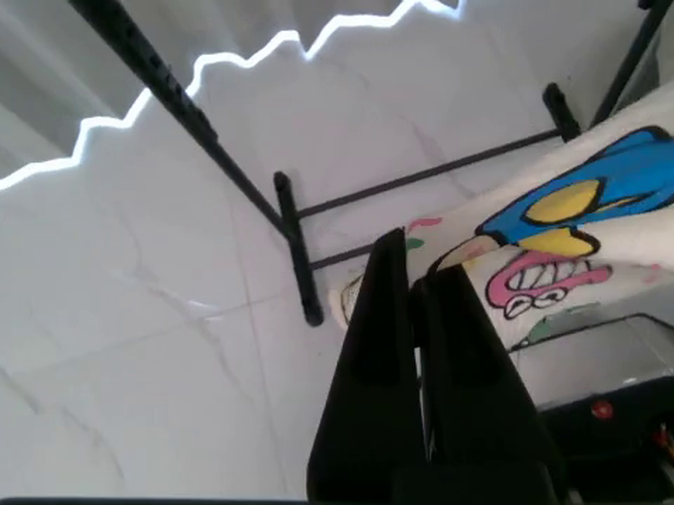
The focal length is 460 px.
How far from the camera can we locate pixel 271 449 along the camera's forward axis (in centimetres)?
94.5

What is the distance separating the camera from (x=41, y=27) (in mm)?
993

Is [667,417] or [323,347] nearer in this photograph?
[667,417]

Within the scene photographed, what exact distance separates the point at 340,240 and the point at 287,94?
1.436ft

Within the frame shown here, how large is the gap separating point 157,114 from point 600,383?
1.190 m

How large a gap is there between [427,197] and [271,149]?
416 mm

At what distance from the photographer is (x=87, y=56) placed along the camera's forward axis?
109.8 cm

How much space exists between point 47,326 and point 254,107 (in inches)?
28.62

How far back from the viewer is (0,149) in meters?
1.157

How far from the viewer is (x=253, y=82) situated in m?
1.238

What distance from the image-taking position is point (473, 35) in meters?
1.179

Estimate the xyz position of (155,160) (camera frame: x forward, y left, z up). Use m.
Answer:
(1.195, 0.463, 0.235)

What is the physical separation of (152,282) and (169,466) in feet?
1.330

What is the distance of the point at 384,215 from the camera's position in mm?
1077

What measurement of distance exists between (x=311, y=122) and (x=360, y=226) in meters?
0.318

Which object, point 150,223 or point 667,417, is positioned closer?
point 667,417

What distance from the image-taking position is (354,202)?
3.607 feet

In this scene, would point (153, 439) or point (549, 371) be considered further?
point (153, 439)

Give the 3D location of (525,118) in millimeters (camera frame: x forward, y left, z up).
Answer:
(1097, -467, 332)

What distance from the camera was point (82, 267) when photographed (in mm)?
1128

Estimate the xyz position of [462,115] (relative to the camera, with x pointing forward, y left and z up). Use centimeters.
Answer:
(112.6, -31.6, 34.4)
